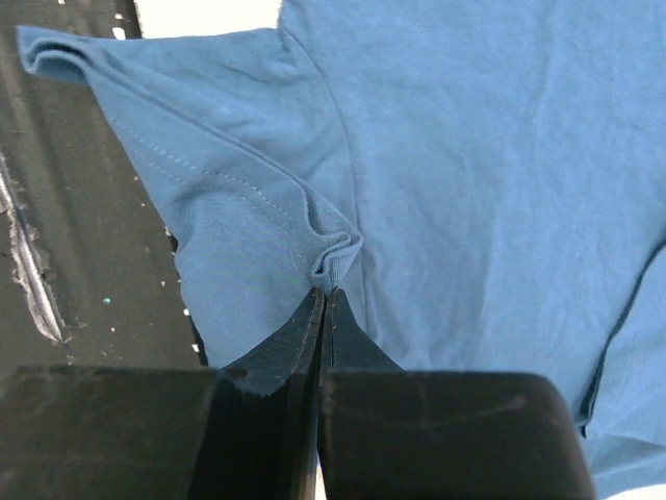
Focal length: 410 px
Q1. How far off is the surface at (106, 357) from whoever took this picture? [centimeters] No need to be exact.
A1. 20 cm.

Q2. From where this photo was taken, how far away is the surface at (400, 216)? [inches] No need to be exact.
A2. 7 in.

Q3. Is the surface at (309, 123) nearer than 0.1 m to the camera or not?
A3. No.

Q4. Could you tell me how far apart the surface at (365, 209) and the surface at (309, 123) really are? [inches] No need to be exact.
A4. 2 in.

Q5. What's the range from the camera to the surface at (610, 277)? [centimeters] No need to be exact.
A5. 21 cm.

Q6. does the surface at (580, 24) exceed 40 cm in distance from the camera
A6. No.

